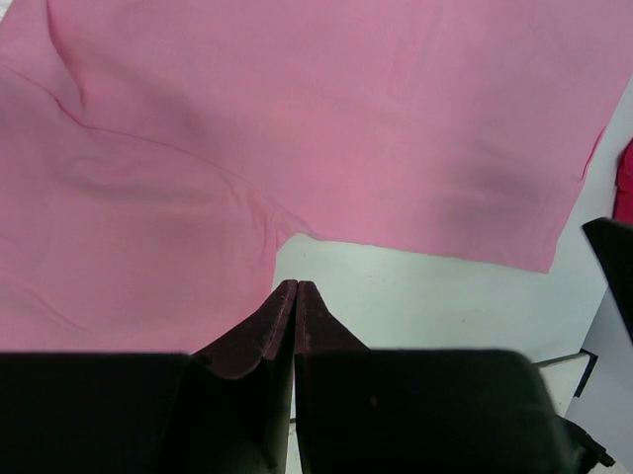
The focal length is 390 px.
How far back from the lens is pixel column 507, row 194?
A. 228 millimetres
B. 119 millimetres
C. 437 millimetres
C. 437 millimetres
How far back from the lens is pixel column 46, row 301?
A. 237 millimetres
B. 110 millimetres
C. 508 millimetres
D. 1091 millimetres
A. 237 millimetres
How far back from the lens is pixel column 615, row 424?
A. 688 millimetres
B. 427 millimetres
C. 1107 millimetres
A. 688 millimetres
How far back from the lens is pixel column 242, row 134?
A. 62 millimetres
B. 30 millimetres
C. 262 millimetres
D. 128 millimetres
C. 262 millimetres
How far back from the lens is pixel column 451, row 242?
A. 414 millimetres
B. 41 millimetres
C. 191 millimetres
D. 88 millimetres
A. 414 millimetres
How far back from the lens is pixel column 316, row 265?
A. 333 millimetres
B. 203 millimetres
A. 333 millimetres
